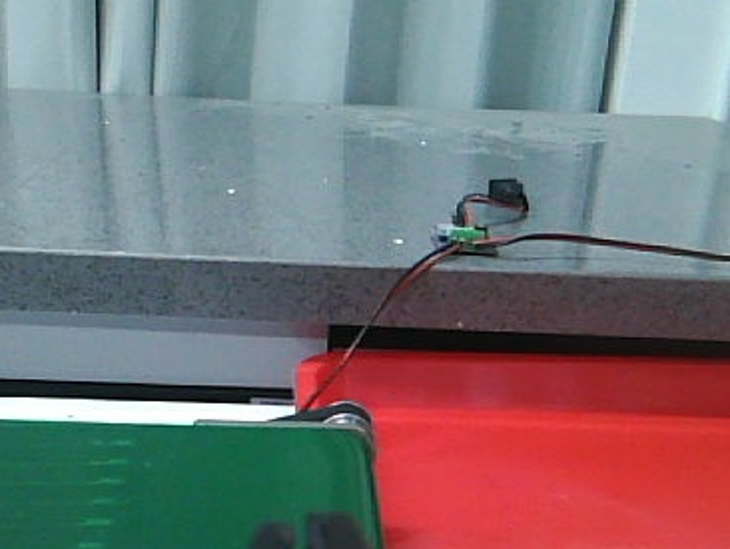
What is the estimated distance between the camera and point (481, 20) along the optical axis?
3.842 ft

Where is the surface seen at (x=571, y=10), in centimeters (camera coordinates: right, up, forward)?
(23.6, 30.3, 118.0)

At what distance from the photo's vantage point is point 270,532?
0.11 m

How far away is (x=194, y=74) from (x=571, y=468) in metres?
0.78

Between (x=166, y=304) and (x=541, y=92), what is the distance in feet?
2.51

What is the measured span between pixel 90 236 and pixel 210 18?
63.2 centimetres

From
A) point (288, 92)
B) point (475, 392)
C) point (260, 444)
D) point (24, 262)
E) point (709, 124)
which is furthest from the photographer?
point (288, 92)

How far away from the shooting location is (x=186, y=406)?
0.60 metres

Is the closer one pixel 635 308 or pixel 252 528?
pixel 252 528

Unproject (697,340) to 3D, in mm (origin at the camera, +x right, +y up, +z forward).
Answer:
(199, -40, 607)

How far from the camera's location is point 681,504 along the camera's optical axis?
20.45 inches

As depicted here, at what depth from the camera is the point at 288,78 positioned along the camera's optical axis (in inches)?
47.04

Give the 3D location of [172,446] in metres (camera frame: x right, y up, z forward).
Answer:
(-0.080, -0.072, 0.403)

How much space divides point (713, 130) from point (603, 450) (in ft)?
2.01

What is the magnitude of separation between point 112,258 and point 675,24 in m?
0.82

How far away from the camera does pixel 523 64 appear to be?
3.972ft

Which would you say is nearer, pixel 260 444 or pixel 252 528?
pixel 252 528

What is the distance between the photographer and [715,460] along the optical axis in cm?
56.8

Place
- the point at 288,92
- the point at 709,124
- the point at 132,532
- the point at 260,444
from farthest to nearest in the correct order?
the point at 288,92 > the point at 709,124 > the point at 260,444 > the point at 132,532

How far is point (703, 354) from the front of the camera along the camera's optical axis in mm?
612

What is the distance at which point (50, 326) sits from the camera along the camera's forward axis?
58.3cm

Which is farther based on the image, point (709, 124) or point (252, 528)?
point (709, 124)
